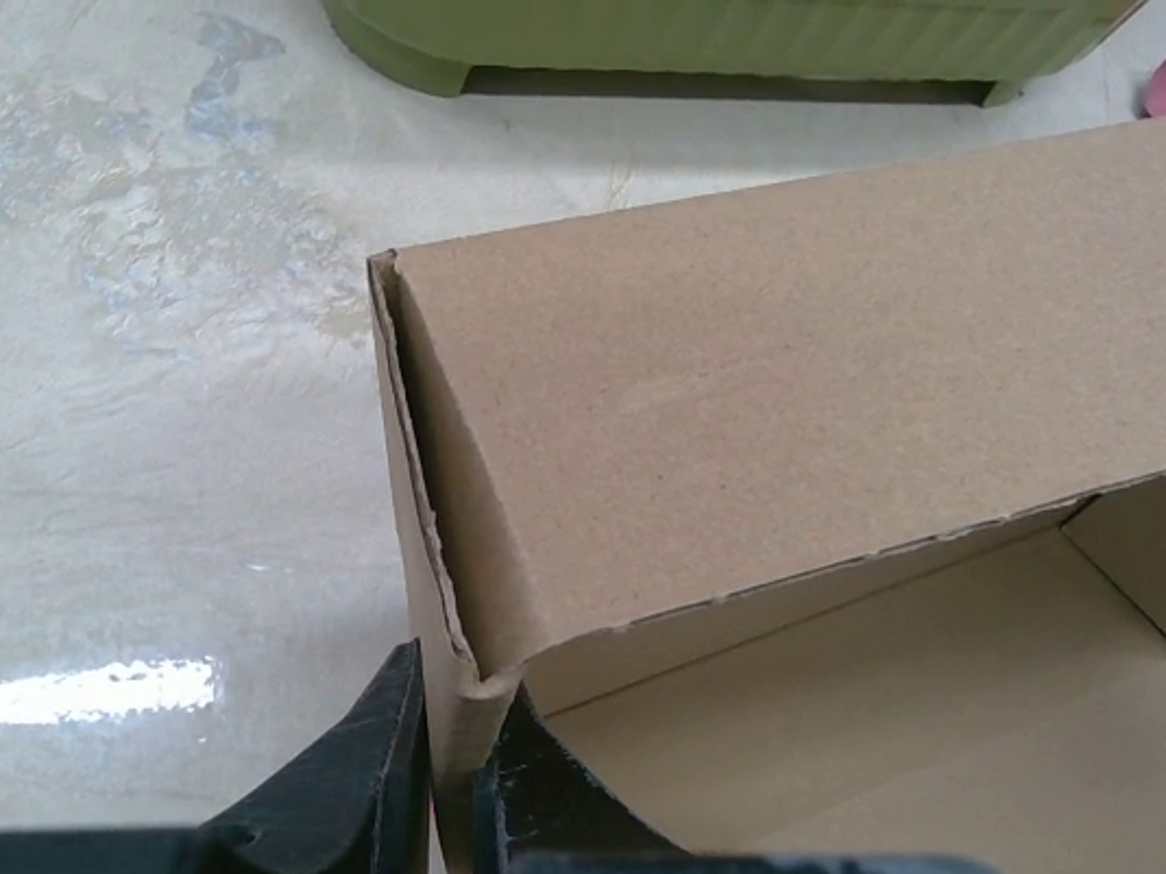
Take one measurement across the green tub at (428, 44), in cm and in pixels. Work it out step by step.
True span ≈ 29.2 cm
Edge pixels: (354, 51), (1086, 51)
Apparent span = 1086 - 354 = 732 px
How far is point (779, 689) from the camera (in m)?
0.267
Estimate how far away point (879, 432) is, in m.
0.098
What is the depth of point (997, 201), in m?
0.128
